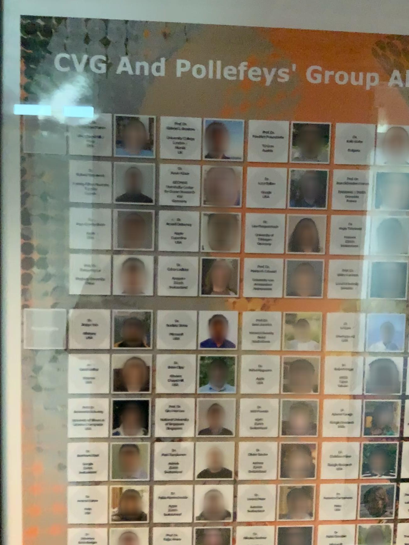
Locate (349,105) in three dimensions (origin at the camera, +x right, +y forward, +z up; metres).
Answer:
(0.25, 0.88, 0.29)

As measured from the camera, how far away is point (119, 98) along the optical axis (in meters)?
0.86

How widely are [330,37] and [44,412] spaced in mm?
827

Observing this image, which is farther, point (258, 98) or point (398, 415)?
point (398, 415)

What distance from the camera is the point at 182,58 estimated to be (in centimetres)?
86

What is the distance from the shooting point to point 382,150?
2.92 ft

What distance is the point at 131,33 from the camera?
0.85 m

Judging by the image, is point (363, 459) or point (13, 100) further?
point (363, 459)

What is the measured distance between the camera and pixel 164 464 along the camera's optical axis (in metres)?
0.91

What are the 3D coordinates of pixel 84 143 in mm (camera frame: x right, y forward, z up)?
(-205, 857, 220)

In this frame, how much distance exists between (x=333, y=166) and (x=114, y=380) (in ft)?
1.78

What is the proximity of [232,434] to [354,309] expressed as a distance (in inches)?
12.4

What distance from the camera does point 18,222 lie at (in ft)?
2.85

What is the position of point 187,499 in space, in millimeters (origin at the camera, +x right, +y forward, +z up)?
(-31, 921, -414)

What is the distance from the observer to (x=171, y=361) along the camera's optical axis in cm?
90

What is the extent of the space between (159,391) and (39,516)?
0.31 meters

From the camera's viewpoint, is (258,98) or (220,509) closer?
(258,98)

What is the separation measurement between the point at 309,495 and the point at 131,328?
0.45m

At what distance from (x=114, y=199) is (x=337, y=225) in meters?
0.40

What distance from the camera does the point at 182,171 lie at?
34.3 inches

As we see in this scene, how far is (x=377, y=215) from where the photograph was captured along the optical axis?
897 millimetres
